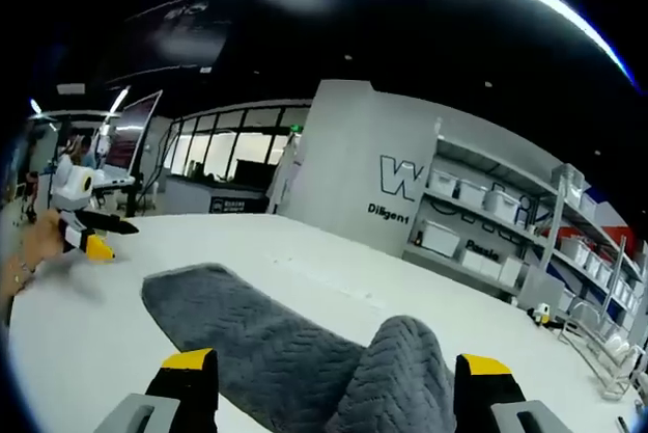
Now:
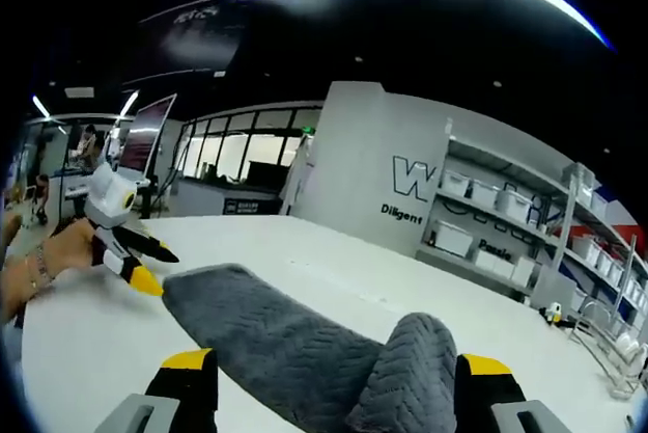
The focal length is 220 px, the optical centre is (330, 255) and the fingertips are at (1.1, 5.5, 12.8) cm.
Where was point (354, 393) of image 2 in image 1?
[333, 399]
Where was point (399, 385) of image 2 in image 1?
[379, 394]
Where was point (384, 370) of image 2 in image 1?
[364, 377]
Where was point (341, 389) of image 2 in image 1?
[321, 395]
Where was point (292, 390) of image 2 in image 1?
[269, 396]
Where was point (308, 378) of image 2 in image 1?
[286, 383]
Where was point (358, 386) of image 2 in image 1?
[337, 393]
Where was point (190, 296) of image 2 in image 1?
[169, 295]
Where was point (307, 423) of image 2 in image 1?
[285, 430]
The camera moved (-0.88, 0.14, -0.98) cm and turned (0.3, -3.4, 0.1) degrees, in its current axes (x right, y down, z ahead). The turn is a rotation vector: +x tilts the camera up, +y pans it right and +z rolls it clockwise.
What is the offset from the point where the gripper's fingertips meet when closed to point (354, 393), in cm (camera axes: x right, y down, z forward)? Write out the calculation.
In image 1: (333, 399)
Lens distortion: too large to triangulate
Depth: about 18.1 cm
Right of the camera: about 2.2 cm
Down from the camera: about 13.2 cm
Offset = (right, down, depth) - fingertips = (2.2, 13.2, 18.1) - (1.1, 5.5, 12.8) = (1.1, 7.7, 5.3) cm
Would closing now pinch that exact spot? no
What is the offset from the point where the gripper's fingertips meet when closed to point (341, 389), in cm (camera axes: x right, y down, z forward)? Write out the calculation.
In image 1: (321, 395)
Lens distortion: too large to triangulate
Depth: about 18.3 cm
Right of the camera: about 1.0 cm
Down from the camera: about 12.9 cm
Offset = (right, down, depth) - fingertips = (1.0, 12.9, 18.3) - (1.1, 5.5, 12.8) = (-0.1, 7.4, 5.5) cm
Would closing now pinch that exact spot? no
